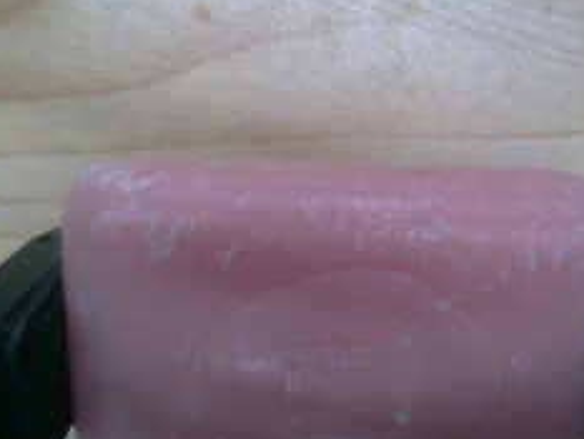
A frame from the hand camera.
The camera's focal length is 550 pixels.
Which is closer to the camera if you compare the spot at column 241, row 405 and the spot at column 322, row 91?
the spot at column 241, row 405

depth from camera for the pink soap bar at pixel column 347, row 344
67mm

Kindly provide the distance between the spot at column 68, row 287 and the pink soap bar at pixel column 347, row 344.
36mm

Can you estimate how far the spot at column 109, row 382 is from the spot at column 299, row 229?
33mm

